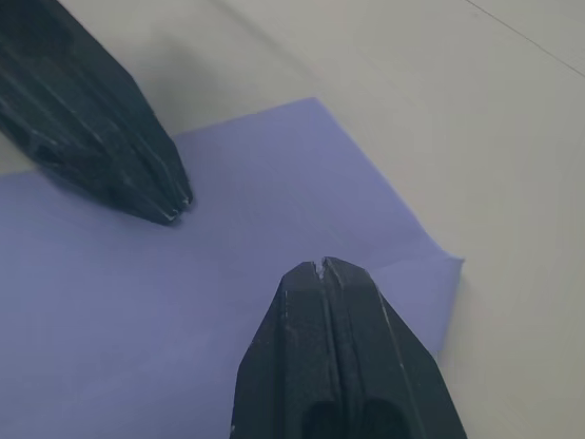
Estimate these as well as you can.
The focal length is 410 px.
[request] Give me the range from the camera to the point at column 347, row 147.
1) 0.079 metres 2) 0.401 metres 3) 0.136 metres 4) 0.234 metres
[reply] 3)
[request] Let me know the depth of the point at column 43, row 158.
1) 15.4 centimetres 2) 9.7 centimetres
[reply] 2)
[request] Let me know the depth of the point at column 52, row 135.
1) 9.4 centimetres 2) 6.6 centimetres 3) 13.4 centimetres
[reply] 1)
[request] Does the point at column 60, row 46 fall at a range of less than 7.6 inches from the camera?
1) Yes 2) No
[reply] 1)
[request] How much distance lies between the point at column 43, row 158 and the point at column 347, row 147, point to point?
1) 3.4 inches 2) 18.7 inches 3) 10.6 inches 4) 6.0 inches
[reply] 1)
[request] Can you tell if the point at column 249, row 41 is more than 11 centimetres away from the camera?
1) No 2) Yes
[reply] 2)
